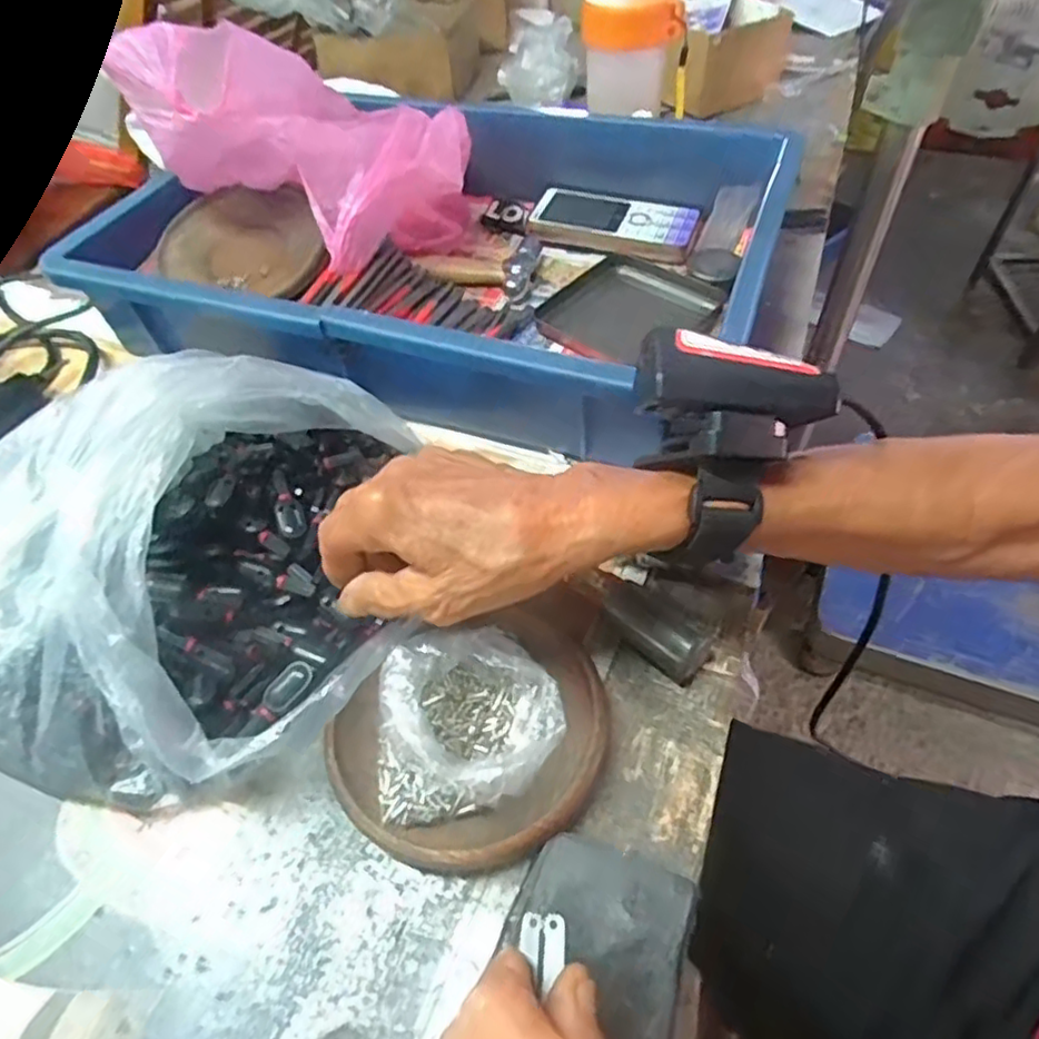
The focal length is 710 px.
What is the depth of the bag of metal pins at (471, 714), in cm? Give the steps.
Edge pixels: (463, 626), (463, 817)
True span: about 7.9 cm
Span in the image = 817 - 626 = 191 px
Depth = focal length * true span / span in the image = 710 * 7.9 / 191 = 29.4 cm
